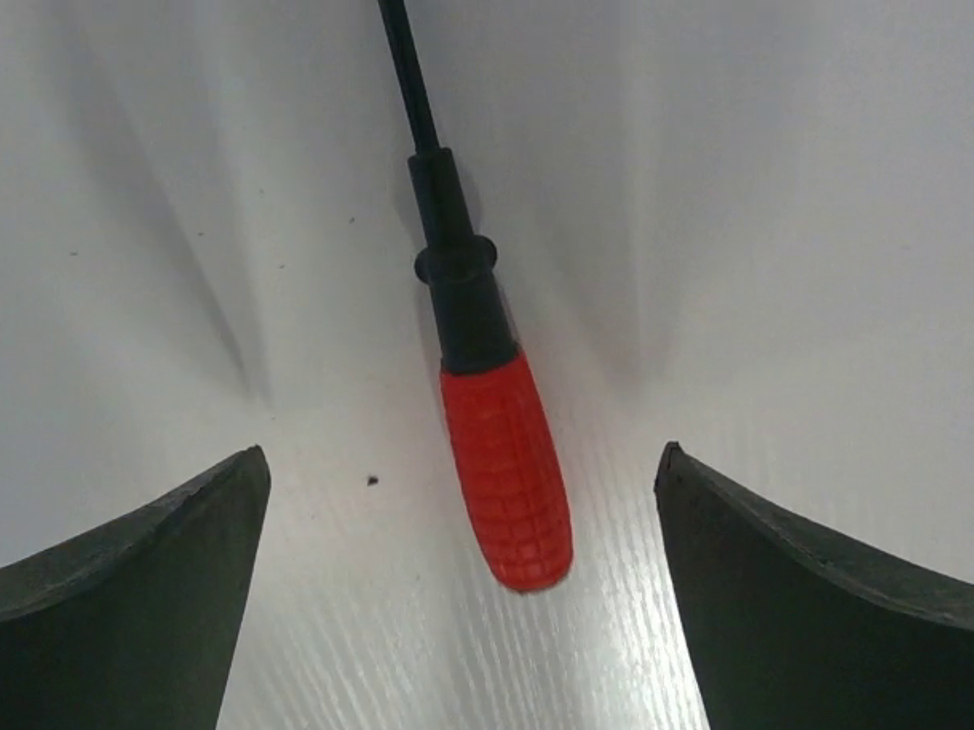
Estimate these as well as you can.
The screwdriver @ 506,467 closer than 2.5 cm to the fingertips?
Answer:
Yes.
